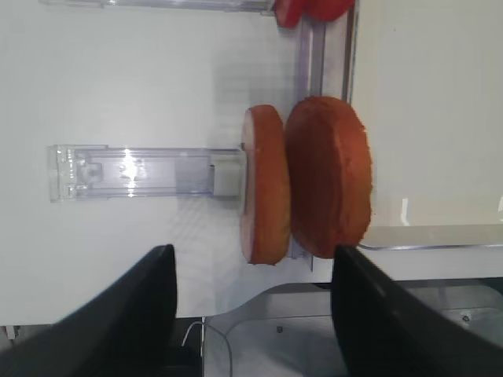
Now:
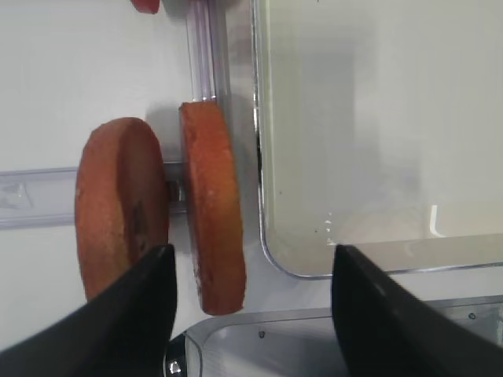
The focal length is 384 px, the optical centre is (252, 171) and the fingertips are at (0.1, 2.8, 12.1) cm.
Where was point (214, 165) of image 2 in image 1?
[354, 137]
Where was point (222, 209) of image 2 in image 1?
[361, 168]
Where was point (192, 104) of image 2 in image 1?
[322, 97]
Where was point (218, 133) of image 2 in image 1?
[354, 117]
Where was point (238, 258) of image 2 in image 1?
[367, 206]
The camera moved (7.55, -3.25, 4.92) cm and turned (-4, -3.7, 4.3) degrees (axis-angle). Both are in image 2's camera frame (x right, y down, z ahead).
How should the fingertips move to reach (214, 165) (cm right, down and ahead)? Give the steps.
Match in image 1: (354, 137)
Lens distortion: small
Without the rotation = (354, 137) rotated by (4, 3.7, -4.3) degrees = (378, 100)
Parallax in x = 378 - 214 = 164 px
Pixels from centre = 378 - 252 = 126 px
Depth = (focal length * move right - pixels from centre * move ahead) / parallax = (384 * 7.55 - 126 * 4.92) / 164 = (2899.2 - 619.92) / 164 = 2279.28 / 164 = 13.9 cm
Right of the camera = (x - centre x) * depth / focal length = (214 - 252) * 13.9 / 384 = -1.4 cm
Down from the camera = (y - centre y) * depth / focal length = (165 - 171) * 13.9 / 384 = -0.2 cm
Offset = (right, down, depth) - fingertips = (-1.4, -0.2, 13.9) - (0.1, 2.8, 12.1) = (-1.5, -3.0, 1.8) cm
Between the fingers? no
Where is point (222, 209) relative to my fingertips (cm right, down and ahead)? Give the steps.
Match in image 1: (361, 168)
Lens distortion: small
Without the rotation = (361, 168) rotated by (4, 3.7, -4.3) degrees = (387, 131)
Parallax in x = 387 - 222 = 165 px
Pixels from centre = 387 - 252 = 135 px
Depth = (focal length * move right - pixels from centre * move ahead) / parallax = (384 * 7.55 - 135 * 4.92) / 165 = (2899.2 - 664.2) / 165 = 2235 / 165 = 13.5 cm
Right of the camera = (x - centre x) * depth / focal length = (222 - 252) * 13.5 / 384 = -1.1 cm
Down from the camera = (y - centre y) * depth / focal length = (209 - 171) * 13.5 / 384 = 1.3 cm
Offset = (right, down, depth) - fingertips = (-1.1, 1.3, 13.5) - (0.1, 2.8, 12.1) = (-1.2, -1.5, 1.4) cm
Between the fingers? no
